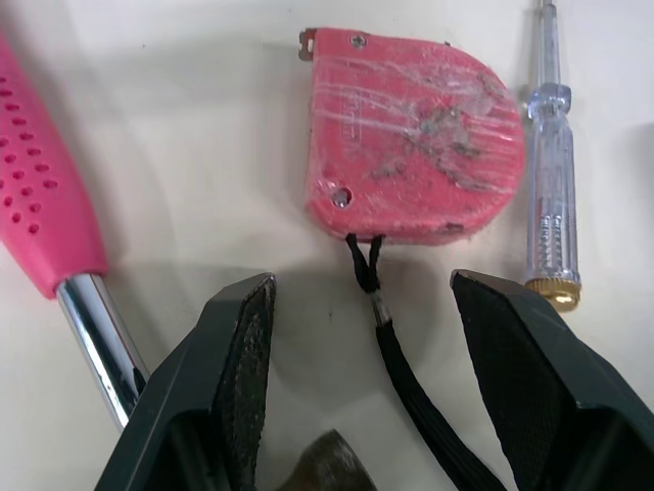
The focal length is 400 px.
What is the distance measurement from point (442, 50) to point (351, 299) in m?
0.076

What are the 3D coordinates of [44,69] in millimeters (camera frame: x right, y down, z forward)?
(-86, -54, 119)

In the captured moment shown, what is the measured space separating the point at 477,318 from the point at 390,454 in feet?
0.121

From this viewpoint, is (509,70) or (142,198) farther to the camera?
(509,70)

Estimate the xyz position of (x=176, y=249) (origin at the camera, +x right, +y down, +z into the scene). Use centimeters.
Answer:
(-4.0, 0.0, 10.5)

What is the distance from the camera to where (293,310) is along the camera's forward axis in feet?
0.339

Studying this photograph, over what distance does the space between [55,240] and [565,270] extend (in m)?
0.122

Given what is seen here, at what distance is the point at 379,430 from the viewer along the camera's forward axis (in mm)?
94

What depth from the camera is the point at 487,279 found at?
94mm

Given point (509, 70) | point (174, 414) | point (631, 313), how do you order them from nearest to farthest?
point (174, 414)
point (631, 313)
point (509, 70)

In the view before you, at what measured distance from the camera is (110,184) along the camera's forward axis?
10.9cm

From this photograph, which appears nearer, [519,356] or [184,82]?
[519,356]

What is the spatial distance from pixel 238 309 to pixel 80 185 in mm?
60

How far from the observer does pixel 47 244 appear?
90 millimetres

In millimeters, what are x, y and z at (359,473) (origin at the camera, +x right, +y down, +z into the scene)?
(6, 49, 88)

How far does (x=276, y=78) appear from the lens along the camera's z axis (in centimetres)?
12.6

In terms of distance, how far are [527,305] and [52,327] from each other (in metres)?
0.106

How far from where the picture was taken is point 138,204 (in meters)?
0.108

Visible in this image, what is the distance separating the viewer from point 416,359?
101mm

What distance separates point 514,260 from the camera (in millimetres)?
115

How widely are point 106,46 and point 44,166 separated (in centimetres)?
5.0

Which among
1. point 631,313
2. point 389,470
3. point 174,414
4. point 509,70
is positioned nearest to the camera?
point 174,414
